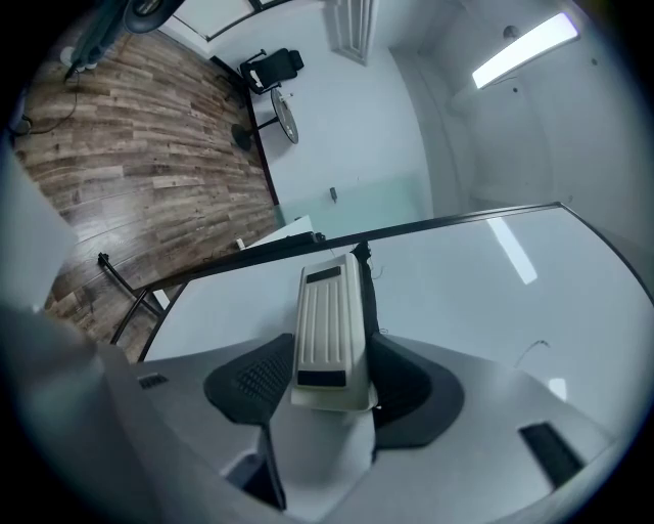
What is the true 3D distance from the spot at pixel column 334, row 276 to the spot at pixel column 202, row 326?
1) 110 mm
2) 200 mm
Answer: 2
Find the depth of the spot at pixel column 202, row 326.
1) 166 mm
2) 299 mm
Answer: 1
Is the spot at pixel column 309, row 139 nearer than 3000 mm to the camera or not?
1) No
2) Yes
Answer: 2
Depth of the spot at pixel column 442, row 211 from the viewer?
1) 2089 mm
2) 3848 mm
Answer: 1
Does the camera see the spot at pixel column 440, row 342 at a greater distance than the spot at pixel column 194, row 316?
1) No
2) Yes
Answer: 1
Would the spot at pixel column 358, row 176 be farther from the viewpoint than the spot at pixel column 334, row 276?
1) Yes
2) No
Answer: 1
